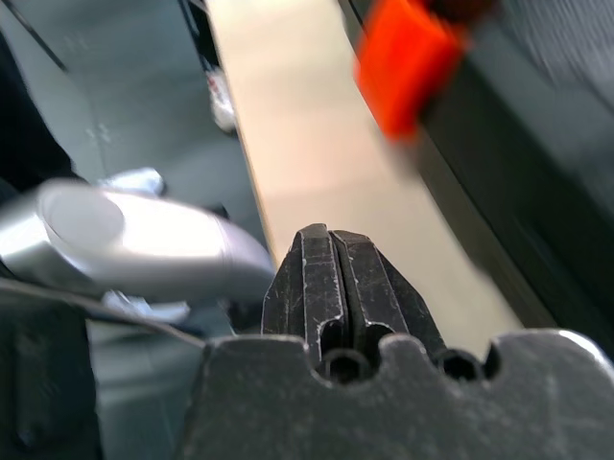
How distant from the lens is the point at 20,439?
0.590ft

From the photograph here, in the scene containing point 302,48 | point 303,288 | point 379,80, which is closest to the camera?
point 303,288

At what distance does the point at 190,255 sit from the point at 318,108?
209 mm

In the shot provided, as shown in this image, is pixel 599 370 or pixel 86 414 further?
pixel 86 414

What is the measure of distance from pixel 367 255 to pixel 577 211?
5.5 cm

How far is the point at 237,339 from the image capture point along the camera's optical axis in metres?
0.054

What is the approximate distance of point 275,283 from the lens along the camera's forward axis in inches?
2.93

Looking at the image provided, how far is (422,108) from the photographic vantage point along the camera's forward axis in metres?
0.118

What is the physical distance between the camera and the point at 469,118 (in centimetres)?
11.3

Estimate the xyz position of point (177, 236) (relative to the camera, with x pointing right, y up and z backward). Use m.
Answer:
(-0.107, -0.006, -0.326)

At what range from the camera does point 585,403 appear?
0.044 meters

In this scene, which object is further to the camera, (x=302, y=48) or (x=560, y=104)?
(x=302, y=48)

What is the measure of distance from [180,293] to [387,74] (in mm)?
282

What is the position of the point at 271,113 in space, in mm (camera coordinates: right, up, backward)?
(-14, 49, -163)

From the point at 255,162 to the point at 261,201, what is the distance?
0.018m

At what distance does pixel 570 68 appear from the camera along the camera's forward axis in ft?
0.322

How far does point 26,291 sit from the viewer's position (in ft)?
0.781

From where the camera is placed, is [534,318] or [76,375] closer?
[534,318]

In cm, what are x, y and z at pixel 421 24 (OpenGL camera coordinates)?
(3.1, 5.4, -10.0)

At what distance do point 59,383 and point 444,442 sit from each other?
23.4 centimetres

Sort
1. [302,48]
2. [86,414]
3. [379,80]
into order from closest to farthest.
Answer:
[379,80]
[302,48]
[86,414]

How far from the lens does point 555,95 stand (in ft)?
0.318

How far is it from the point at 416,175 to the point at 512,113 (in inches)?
1.64
